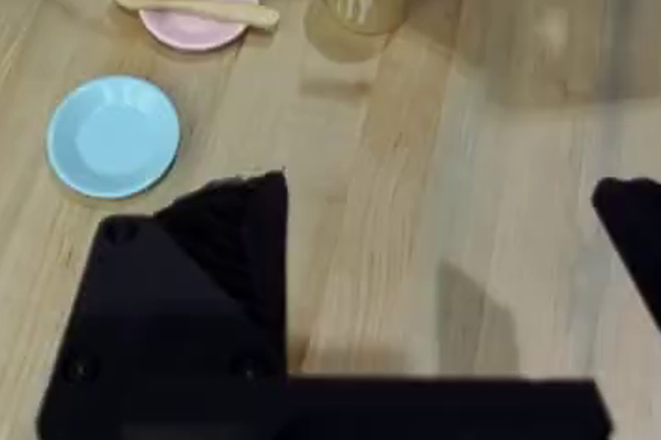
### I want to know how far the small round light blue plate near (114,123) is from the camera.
41.9 centimeters

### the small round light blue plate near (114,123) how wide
7.8 centimeters

